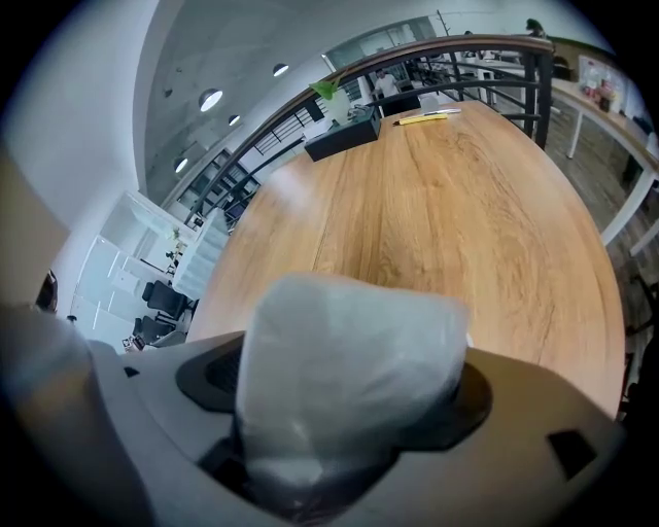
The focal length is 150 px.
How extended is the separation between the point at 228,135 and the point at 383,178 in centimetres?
656.8

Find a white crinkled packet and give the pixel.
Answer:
(350, 371)

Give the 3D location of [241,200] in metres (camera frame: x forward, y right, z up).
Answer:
(1.602, -0.990, 0.685)

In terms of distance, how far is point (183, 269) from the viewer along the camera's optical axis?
1.132 meters

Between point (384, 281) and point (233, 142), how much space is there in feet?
23.123

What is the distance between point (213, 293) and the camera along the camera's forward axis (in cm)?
45.7

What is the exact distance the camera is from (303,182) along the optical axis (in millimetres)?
474

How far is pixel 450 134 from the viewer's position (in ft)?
0.814

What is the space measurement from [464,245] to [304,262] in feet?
0.829

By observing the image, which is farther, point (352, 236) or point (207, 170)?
point (207, 170)

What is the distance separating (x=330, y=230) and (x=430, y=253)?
18.1 cm

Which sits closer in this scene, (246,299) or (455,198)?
(455,198)

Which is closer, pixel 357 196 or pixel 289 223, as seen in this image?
pixel 357 196

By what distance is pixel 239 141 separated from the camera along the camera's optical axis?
4530 mm

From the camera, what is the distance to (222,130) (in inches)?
146.38

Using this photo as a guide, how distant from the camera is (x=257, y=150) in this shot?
17.726ft

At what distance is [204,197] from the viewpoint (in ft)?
5.356

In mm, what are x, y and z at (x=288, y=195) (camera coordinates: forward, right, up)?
(484, -127, 213)
